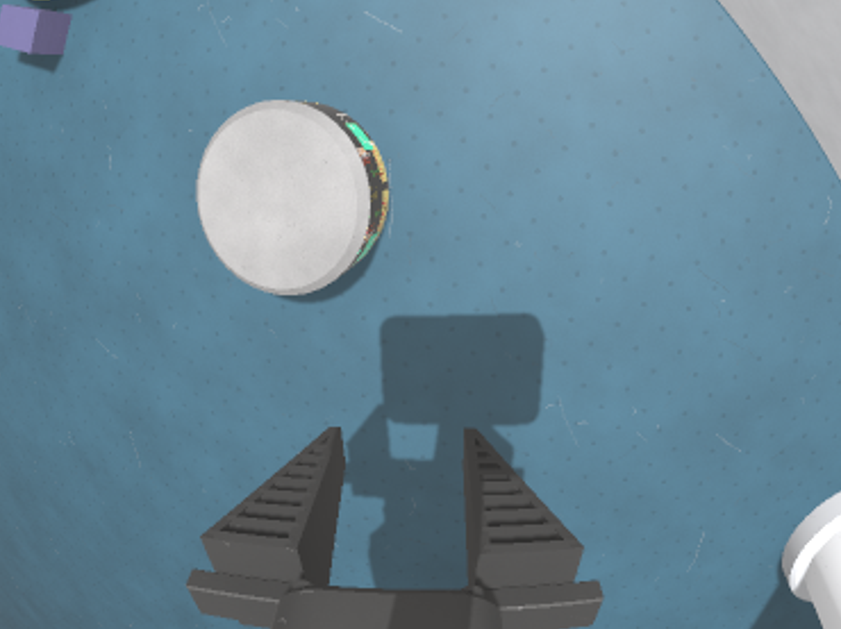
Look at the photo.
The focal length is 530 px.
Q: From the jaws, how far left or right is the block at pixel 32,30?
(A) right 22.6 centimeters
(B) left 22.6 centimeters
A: B
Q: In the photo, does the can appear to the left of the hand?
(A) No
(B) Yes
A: B
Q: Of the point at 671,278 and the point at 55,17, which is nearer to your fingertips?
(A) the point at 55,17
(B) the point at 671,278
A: B
